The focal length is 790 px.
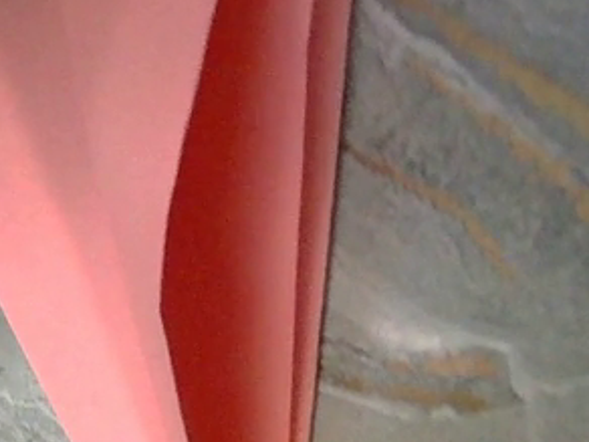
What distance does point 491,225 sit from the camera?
2.51 inches

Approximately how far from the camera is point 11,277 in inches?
4.40

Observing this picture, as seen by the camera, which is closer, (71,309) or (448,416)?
(448,416)

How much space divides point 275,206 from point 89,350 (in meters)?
0.04

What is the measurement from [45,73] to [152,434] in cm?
4.6

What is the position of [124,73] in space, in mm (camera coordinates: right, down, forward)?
(-19, -16, 86)

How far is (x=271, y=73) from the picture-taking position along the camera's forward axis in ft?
0.24

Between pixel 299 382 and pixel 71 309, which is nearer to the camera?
pixel 299 382

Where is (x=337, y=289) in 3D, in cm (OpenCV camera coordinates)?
(0.4, 0.7, 7.4)

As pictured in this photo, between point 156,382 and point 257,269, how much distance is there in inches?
0.92

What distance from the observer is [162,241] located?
8.6cm

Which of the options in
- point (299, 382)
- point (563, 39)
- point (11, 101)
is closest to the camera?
point (563, 39)

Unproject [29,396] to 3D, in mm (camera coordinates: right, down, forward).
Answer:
(-41, 27, 116)

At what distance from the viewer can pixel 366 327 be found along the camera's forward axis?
7.3cm

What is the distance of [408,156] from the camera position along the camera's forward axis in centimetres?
6.8

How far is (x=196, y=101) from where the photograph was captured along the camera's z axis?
79mm

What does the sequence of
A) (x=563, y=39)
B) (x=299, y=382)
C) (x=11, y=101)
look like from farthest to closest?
(x=11, y=101) → (x=299, y=382) → (x=563, y=39)

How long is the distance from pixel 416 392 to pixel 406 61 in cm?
2.8

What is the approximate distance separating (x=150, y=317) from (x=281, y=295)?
0.069 feet

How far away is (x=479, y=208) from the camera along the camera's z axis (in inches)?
2.53

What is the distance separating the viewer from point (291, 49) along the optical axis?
71 millimetres

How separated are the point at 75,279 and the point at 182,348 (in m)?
0.02
